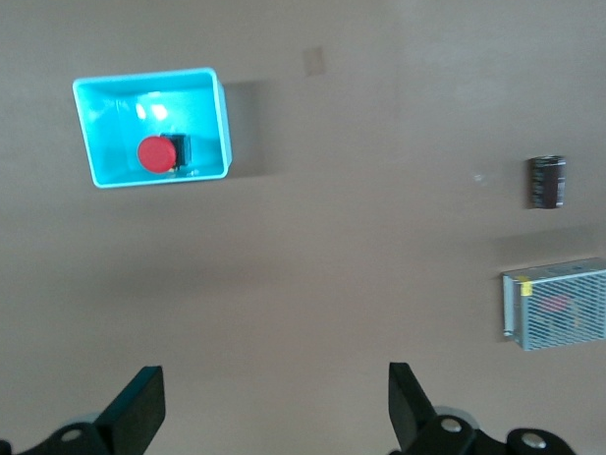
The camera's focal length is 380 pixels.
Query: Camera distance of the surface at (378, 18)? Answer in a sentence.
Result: The depth is 427 millimetres.
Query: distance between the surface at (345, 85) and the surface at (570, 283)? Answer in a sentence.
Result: My estimate is 369 millimetres.
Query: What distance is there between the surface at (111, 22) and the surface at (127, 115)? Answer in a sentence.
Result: I get 101 millimetres.
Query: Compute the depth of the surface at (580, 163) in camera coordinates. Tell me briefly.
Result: Estimated at 469 millimetres.
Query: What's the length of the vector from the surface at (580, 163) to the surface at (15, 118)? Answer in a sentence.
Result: I'd say 692 millimetres.
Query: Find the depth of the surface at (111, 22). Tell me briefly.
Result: Approximately 426 millimetres.
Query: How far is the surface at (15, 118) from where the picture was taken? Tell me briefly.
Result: About 451 millimetres.
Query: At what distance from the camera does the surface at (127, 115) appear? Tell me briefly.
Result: Approximately 453 millimetres.
